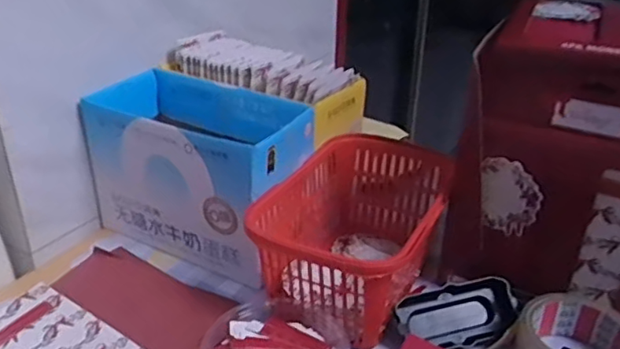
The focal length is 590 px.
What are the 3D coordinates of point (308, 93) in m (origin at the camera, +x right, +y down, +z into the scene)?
(-0.001, -0.085, 0.626)

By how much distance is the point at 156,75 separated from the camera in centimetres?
70.2

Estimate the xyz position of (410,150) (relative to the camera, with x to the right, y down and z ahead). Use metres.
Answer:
(0.109, -0.026, 0.645)

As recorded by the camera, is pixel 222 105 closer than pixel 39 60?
No

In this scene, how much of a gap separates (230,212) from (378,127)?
0.604 m

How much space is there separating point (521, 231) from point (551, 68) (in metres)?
0.145

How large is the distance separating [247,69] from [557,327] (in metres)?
0.407

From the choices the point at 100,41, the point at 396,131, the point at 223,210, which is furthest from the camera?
the point at 396,131

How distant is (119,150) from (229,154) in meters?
0.146

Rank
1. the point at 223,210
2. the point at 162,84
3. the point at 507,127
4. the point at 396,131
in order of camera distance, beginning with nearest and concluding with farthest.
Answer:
the point at 507,127 < the point at 223,210 < the point at 162,84 < the point at 396,131

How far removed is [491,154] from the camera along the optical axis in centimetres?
52.1

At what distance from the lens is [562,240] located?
1.704 feet

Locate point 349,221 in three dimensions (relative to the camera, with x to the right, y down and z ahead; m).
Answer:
(0.046, 0.054, 0.684)

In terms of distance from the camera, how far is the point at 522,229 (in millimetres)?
527

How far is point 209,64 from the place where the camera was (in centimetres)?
67.9

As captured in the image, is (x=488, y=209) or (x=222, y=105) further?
(x=222, y=105)

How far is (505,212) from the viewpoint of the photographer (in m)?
0.535

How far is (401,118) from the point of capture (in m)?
2.430

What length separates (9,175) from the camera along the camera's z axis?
58.6 centimetres

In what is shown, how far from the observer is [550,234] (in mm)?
521

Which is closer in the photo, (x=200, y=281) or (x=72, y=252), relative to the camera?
(x=200, y=281)

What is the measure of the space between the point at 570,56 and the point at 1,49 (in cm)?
48.8

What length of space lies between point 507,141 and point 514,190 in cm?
4.4
